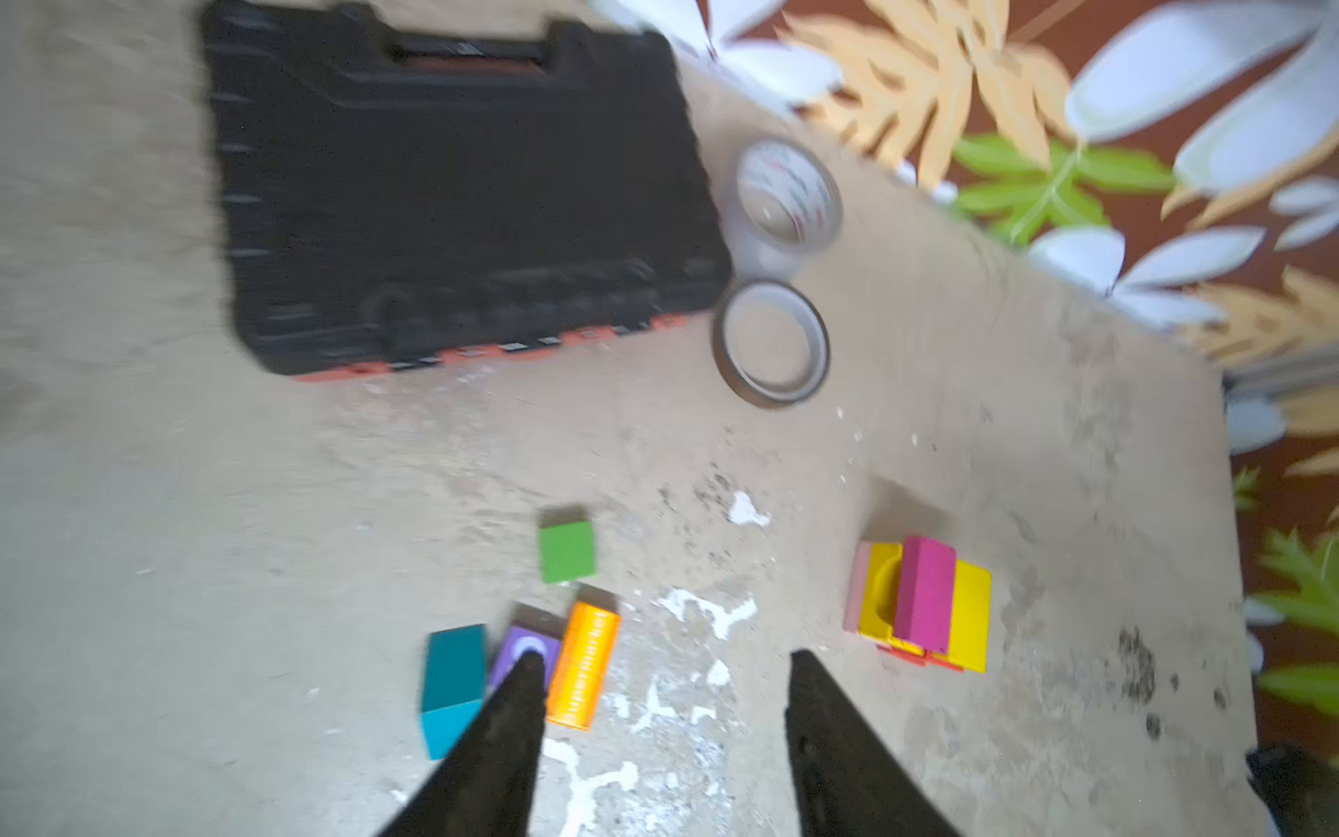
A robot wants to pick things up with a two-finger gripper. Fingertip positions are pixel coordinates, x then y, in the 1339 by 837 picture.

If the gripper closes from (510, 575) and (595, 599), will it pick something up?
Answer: No

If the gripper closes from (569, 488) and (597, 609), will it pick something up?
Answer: No

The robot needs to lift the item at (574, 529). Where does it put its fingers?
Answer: [[521, 558], [608, 545]]

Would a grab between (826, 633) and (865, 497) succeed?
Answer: No

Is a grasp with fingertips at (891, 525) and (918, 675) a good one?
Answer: Yes

